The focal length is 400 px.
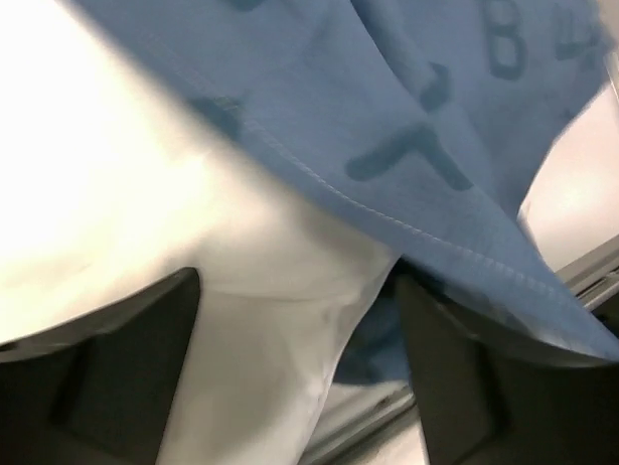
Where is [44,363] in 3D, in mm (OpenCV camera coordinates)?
(-45, 22, 66)

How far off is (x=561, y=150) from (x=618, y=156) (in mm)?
110

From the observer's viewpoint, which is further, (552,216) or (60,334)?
(552,216)

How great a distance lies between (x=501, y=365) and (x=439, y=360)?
0.03 metres

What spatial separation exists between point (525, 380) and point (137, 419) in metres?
0.09

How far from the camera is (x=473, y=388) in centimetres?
7.9

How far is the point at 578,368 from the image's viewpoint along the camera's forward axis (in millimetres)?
49

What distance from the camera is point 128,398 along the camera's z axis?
0.10m

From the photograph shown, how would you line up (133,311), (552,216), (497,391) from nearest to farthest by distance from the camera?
(497,391), (133,311), (552,216)

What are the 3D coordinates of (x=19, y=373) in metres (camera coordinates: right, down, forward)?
(-0.045, 0.022, 0.061)

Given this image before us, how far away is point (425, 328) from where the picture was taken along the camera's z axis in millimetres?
112

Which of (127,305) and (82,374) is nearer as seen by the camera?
(82,374)

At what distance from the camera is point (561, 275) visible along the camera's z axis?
41.5 cm

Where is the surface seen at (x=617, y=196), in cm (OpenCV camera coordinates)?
(37.5, -4.4, 47.4)

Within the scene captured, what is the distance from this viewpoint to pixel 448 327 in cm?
9.4

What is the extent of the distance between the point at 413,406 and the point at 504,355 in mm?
282

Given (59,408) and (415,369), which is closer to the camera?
(59,408)

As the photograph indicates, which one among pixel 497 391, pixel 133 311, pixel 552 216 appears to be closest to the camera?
pixel 497 391

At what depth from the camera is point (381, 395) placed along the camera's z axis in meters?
0.31

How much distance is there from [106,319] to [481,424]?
0.09m

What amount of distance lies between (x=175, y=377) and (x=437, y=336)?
0.08 metres

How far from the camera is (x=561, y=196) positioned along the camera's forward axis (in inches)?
17.01

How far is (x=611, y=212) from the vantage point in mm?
466
